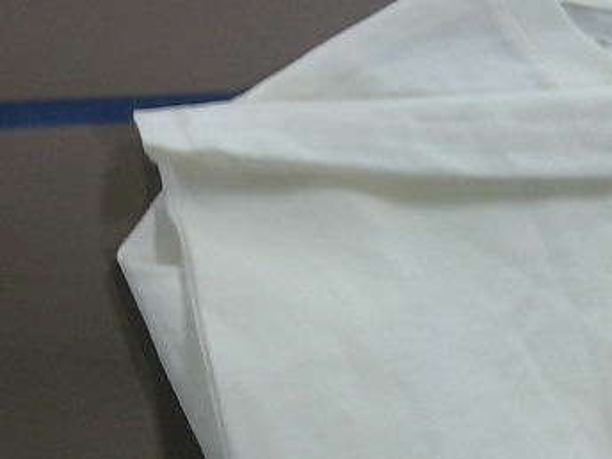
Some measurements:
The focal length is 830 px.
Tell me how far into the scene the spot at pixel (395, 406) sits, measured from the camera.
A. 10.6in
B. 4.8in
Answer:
A
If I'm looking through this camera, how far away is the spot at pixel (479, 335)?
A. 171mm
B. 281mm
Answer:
B
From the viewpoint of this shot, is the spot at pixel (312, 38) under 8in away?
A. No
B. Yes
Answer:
A
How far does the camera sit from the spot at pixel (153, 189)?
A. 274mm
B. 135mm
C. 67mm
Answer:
A
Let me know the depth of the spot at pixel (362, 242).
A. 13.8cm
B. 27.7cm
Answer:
B
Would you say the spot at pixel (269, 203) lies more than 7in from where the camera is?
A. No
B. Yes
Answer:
B
